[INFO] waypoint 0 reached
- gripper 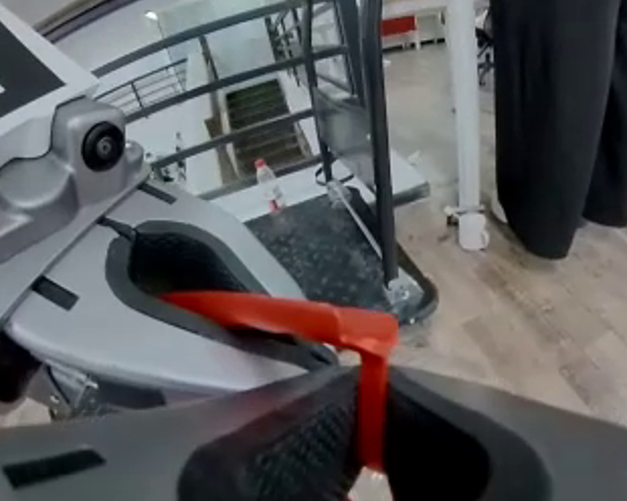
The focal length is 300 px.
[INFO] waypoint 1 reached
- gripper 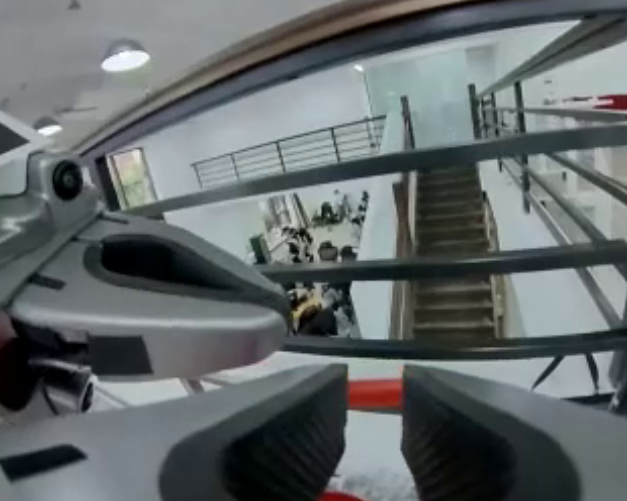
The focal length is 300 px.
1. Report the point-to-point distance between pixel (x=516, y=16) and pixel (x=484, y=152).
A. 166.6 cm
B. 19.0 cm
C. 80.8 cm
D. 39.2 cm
B. 19.0 cm
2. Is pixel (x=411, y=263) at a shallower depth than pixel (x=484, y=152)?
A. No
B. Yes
A. No
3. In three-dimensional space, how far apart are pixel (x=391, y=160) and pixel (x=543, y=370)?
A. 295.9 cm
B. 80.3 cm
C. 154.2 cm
B. 80.3 cm
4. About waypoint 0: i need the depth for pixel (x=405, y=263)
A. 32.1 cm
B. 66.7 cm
B. 66.7 cm
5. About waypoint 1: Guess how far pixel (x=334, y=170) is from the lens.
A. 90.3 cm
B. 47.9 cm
B. 47.9 cm
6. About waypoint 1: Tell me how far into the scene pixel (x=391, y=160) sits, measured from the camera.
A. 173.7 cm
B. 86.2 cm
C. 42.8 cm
C. 42.8 cm
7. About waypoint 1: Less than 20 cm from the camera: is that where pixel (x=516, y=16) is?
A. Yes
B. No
B. No
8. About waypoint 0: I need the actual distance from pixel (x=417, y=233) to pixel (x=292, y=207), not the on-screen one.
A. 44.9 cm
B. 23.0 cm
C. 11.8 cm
A. 44.9 cm
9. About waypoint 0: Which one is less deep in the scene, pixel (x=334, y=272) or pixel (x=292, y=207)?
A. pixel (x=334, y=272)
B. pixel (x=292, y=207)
A. pixel (x=334, y=272)
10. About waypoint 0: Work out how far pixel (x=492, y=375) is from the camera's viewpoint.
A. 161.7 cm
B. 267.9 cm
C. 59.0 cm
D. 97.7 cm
C. 59.0 cm
